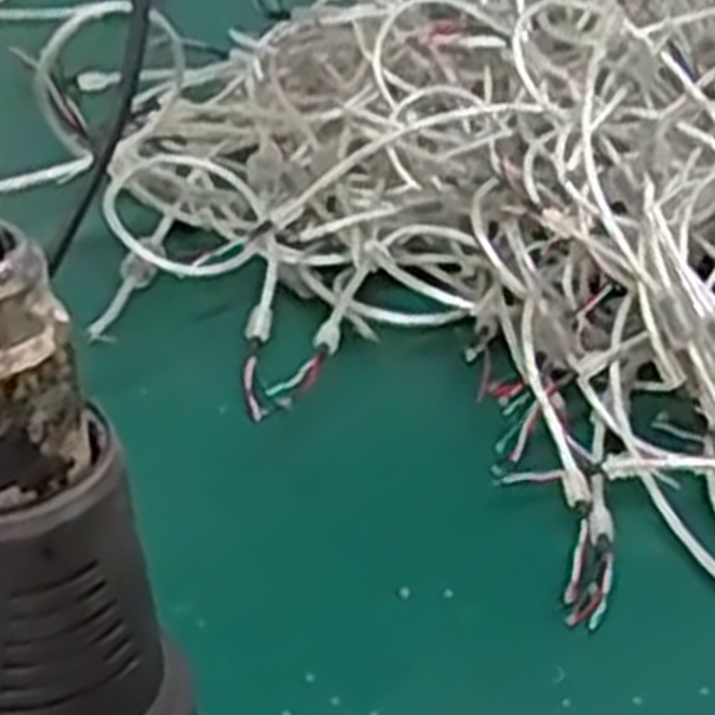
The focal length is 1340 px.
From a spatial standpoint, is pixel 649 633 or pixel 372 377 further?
pixel 372 377

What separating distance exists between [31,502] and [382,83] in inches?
20.21

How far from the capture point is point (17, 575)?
28.6cm

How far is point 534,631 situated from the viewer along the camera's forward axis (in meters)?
0.507

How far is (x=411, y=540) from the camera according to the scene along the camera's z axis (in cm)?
54.9

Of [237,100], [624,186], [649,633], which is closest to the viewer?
[649,633]

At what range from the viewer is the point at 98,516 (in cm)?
29.4

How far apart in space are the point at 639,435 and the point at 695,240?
0.109 meters

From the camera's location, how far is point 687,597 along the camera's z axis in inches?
20.55

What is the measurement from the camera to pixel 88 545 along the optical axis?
29.2 cm

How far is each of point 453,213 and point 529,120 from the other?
59mm

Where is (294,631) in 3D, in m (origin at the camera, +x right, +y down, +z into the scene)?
(-0.024, 0.104, 0.507)

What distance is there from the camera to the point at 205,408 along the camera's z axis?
629mm

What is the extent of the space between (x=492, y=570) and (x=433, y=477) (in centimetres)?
6.0

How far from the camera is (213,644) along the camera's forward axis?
0.499 m

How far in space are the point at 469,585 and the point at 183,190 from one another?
1.013 feet

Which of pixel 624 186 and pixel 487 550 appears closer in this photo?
pixel 487 550

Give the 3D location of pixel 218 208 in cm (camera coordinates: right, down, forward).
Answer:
(-7.2, -7.6, 74.4)

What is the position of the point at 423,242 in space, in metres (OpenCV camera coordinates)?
(0.036, -0.060, 0.732)

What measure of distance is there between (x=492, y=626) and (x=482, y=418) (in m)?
0.120

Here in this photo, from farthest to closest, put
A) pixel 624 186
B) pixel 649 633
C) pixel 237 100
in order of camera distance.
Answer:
pixel 237 100 → pixel 624 186 → pixel 649 633

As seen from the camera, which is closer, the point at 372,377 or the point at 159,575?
the point at 159,575

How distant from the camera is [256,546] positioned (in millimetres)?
549
